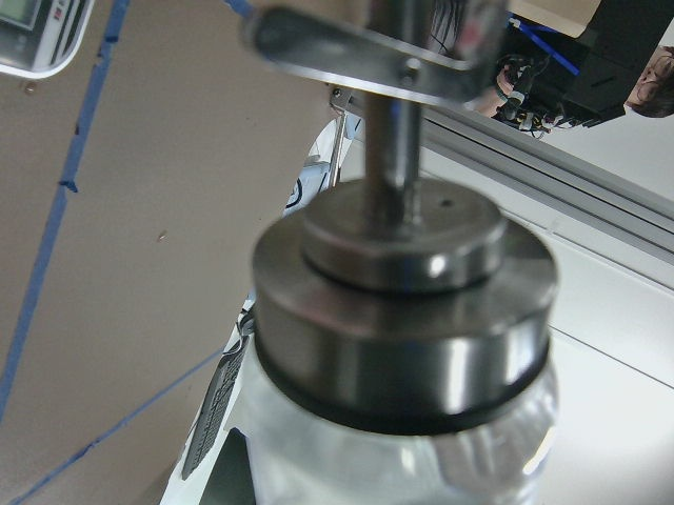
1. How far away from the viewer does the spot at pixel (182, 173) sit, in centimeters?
36.8
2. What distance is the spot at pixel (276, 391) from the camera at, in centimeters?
21.3
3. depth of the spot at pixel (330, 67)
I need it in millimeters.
129
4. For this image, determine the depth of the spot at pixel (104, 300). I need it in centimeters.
35.2
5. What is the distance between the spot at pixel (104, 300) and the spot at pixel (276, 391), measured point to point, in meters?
0.200
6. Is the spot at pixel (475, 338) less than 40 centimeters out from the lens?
yes
